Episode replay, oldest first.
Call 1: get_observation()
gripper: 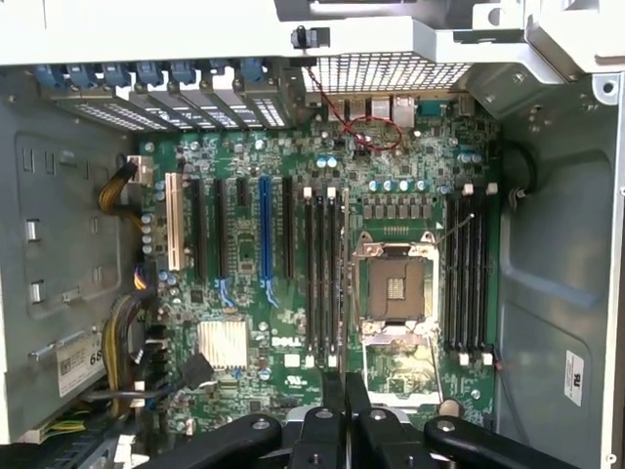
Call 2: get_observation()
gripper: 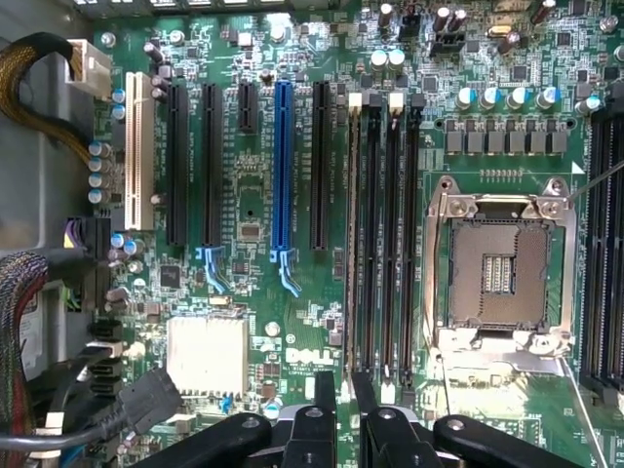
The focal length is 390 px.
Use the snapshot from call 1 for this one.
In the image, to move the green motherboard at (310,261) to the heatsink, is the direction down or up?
down
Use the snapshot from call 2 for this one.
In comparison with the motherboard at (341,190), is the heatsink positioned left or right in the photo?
left
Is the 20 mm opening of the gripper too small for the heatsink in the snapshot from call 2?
yes
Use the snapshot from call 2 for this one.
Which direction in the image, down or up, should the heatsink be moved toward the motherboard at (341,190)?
up
